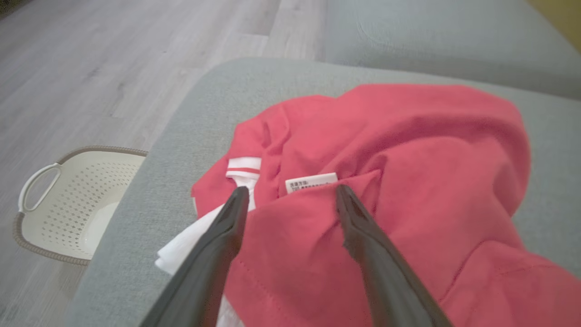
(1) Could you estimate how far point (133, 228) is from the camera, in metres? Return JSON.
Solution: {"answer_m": 0.19}
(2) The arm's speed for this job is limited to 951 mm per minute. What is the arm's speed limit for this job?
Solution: 951 mm per minute
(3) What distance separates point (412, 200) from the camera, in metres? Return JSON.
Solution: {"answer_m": 0.10}
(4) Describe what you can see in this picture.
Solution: A red piece of fabric with white striped trim lies crumpled on a grey-green padded surface, with two dark gripper fingers reaching over it. A pale perforated container sits on the light wood-look floor to the left.
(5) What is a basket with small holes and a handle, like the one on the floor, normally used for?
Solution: It is normally used for holding and carrying things such as laundry.
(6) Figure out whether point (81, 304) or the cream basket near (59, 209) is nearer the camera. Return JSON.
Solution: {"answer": "point (81, 304)"}
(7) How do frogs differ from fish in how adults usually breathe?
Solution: Adult frogs usually breathe with lungs and through their skin, while most fish breathe with gills.
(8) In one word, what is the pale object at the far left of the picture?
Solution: Basket
